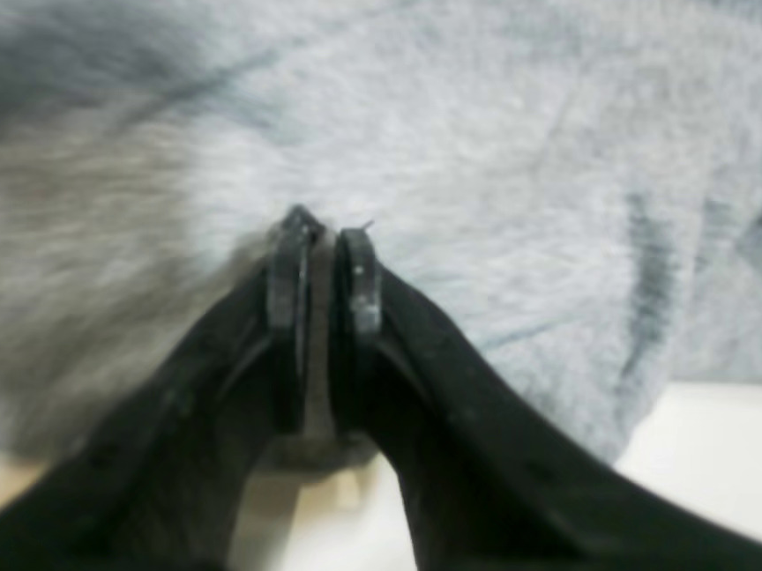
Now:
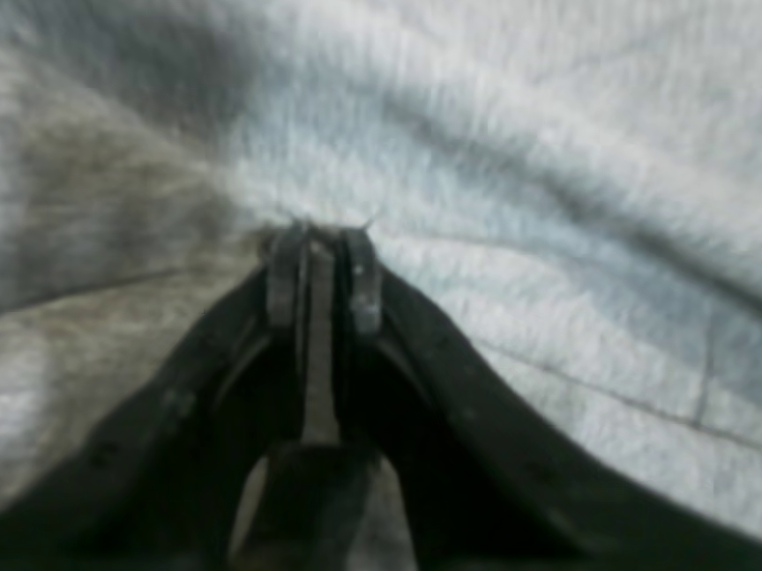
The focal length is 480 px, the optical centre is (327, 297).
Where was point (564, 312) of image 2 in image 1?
out of view
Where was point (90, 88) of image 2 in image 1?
out of view
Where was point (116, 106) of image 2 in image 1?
out of view
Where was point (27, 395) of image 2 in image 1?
out of view
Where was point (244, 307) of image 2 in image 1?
on the gripper
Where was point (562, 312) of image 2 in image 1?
out of view
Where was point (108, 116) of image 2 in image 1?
out of view
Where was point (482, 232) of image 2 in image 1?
out of view
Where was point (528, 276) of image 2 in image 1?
out of view
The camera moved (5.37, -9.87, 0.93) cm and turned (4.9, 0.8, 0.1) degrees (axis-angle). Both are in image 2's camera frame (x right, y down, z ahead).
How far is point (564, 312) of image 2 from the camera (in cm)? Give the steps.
Match in image 1: out of view, so can't triangulate
Depth: about 13.3 cm
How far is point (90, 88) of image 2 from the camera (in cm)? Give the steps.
Match in image 1: out of view, so can't triangulate
Depth: about 10.9 cm
